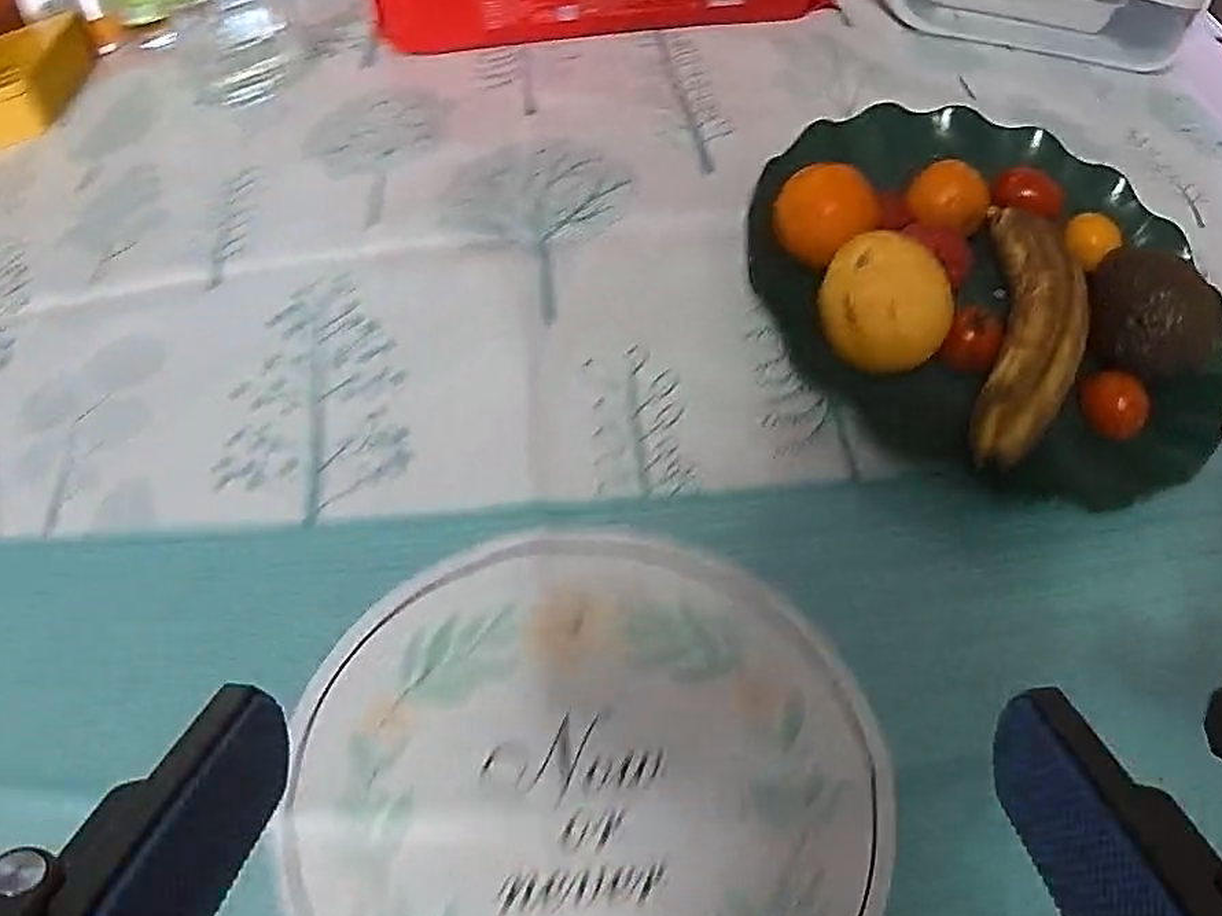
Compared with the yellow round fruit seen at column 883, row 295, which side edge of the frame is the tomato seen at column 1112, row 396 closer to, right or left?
Right.
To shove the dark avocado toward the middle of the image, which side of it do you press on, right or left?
Right.
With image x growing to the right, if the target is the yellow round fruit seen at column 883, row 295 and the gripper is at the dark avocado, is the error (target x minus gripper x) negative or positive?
Negative.
